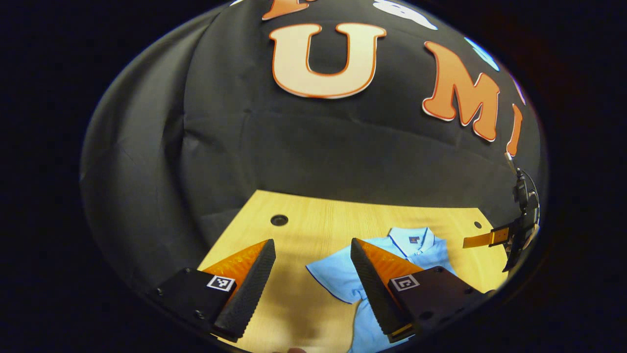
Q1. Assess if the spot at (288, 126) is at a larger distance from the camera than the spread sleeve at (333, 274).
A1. yes

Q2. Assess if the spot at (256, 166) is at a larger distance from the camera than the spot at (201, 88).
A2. yes

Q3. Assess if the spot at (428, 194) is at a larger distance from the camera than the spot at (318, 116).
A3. yes

